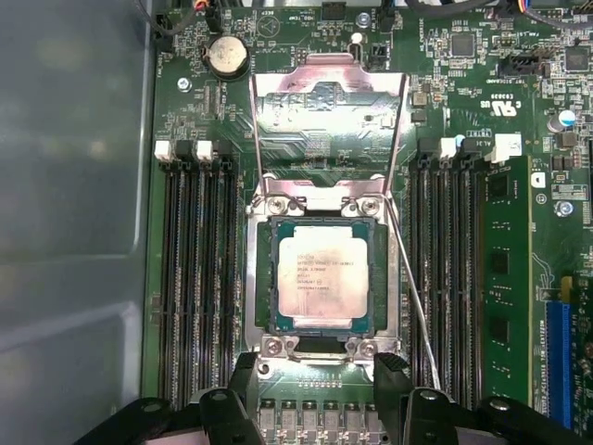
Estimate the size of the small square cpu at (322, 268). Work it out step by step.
True span ~ 5.7 cm
Edges: (322, 218), (322, 335)
Apparent span = 335 - 218 = 117 px
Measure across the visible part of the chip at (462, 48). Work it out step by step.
True span ~ 1.2 cm
Edges: (462, 33), (462, 57)
Apparent span = 57 - 33 = 24 px
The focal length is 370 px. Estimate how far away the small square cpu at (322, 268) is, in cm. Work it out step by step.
Distance from the camera = focal length * true span / apparent span = 370 * 5.7 / 117 = 18.0 cm
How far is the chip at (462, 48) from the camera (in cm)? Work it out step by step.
Distance from the camera = focal length * true span / apparent span = 370 * 1.2 / 24 = 18.5 cm
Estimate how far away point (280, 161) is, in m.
0.19
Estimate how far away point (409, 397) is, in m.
0.11
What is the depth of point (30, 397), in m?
0.12
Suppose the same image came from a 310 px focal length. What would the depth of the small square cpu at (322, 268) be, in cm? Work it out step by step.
Distance from the camera = focal length * true span / apparent span = 310 * 5.7 / 117 = 15.1 cm
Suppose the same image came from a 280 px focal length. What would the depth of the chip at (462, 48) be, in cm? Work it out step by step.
Distance from the camera = focal length * true span / apparent span = 280 * 1.2 / 24 = 14.0 cm
